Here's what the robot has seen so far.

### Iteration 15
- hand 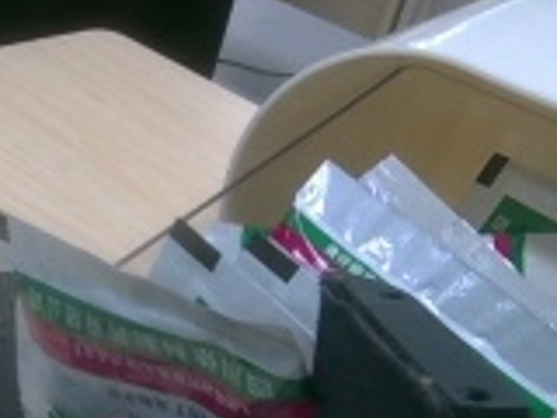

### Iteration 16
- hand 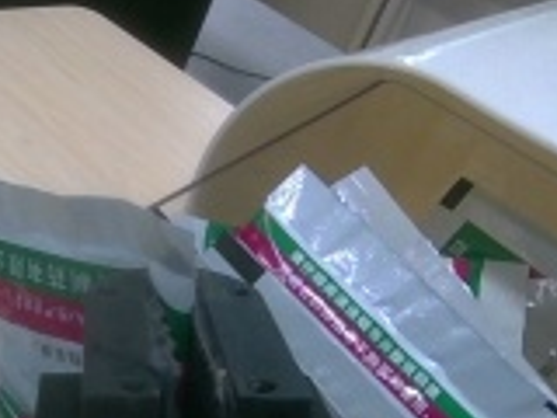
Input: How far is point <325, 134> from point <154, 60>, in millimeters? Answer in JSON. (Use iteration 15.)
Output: {"value_mm": 468}
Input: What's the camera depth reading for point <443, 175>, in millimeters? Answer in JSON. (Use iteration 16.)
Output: {"value_mm": 223}
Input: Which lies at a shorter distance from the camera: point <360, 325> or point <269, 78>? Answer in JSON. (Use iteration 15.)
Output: {"value": "point <360, 325>"}
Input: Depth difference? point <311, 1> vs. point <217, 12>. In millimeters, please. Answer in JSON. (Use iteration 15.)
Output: {"value_mm": 309}
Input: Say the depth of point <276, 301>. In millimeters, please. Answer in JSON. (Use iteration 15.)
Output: {"value_mm": 130}
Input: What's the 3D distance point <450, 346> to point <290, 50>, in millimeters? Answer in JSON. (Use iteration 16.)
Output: {"value_mm": 1779}
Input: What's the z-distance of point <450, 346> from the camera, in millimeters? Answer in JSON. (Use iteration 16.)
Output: {"value_mm": 141}
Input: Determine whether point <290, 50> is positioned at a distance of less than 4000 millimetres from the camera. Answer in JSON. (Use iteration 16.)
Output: {"value": true}
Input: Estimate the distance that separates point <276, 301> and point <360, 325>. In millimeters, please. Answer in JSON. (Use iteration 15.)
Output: {"value_mm": 43}
